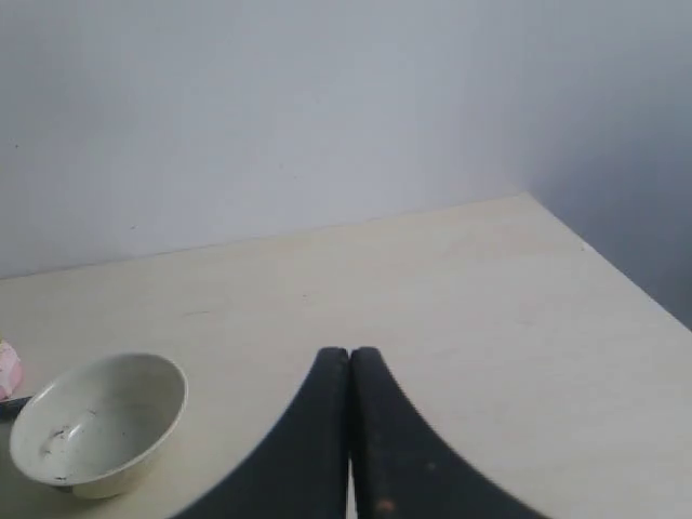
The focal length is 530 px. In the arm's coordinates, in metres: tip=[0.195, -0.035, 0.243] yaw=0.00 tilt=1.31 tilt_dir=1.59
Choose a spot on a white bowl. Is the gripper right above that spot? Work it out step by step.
White bowl: pixel (98, 423)
Spot straight below the gripper: below the picture
Error right in the picture ≈ -0.218 m
Error up in the picture ≈ 0.198 m
Picture right, in the arm's axes = (cos(yaw), sin(yaw)) = (cos(0.00), sin(0.00)) = (1.000, 0.000)
Picture up, in the arm's axes = (-sin(yaw), cos(yaw)) = (0.000, 1.000)
Move = error right · picture right + error up · picture up = -0.218 · (1.000, 0.000) + 0.198 · (0.000, 1.000) = (-0.218, 0.198) m
Target = tip + move = (0.195, -0.035) + (-0.218, 0.198) = (-0.023, 0.163) m
Length of the move = √((-0.218)² + 0.198²) = 0.294 m
Lined up (within 0.02 m)? 0.294 ≥ 0.02, so no
